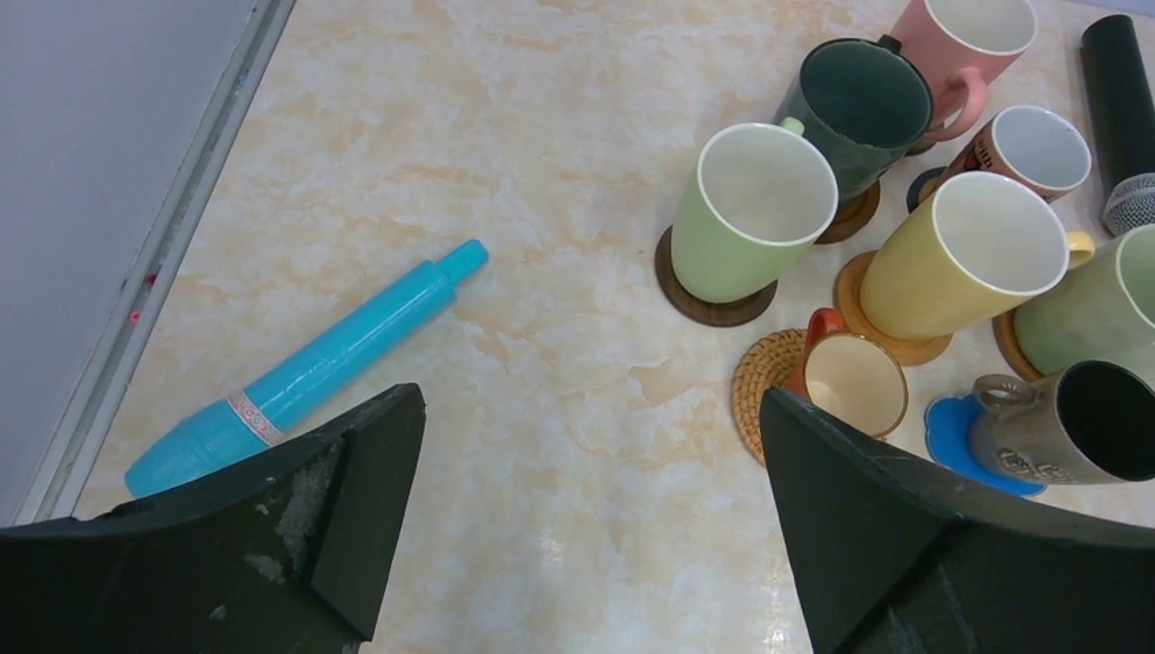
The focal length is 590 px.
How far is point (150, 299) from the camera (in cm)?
38.7
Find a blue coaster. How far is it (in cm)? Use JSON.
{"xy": [952, 412], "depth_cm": 40.2}
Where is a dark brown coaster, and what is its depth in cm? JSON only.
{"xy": [732, 314], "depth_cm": 40.7}
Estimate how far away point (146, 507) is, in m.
0.07
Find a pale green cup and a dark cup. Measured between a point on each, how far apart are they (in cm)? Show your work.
Pale green cup: pixel (759, 198), depth ≈ 37.5 cm
Dark cup: pixel (860, 102), depth ≈ 41.5 cm
Offset in the image plane ≈ 11.4 cm
Depth offset = 41.5 - 37.5 = 4.0 cm
Distance = √(offset in the image plane² + depth offset²) = √(11.4² + 4.0²) = 12.1 cm
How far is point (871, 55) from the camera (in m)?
0.39
